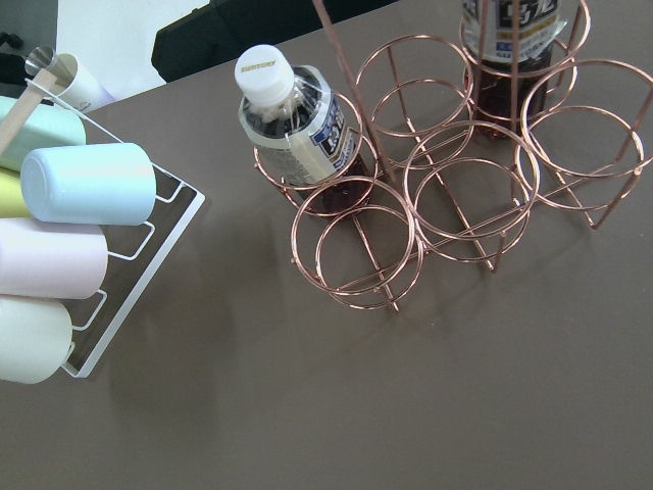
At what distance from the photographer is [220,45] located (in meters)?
0.554

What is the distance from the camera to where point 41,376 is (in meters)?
0.387

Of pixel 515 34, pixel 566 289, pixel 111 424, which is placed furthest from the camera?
pixel 111 424

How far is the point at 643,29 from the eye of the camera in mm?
430

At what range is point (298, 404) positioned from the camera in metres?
0.418

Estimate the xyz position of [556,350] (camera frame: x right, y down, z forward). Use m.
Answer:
(0.182, 0.081, 0.375)

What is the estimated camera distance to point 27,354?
370 millimetres

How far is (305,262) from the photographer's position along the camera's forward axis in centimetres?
45.4

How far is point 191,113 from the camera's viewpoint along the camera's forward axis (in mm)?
542

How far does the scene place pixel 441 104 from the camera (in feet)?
1.512

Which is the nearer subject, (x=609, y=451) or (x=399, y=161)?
(x=609, y=451)

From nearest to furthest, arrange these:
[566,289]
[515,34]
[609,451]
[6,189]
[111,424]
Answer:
[515,34] → [609,451] → [566,289] → [6,189] → [111,424]

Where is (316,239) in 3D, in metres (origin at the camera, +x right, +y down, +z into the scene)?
(-0.010, -0.008, 0.459)

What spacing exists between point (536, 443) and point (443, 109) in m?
0.303

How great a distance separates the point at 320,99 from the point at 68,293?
270mm

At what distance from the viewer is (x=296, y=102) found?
0.914 feet

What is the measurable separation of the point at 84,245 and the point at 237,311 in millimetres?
147

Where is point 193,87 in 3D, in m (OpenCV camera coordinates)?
(-0.156, -0.187, 0.553)

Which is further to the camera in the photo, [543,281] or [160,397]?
[160,397]

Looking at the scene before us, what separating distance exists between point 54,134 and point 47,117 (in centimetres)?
1.5

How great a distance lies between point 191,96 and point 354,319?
32.5cm

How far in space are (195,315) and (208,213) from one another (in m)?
0.107

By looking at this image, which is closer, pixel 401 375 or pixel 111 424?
pixel 401 375
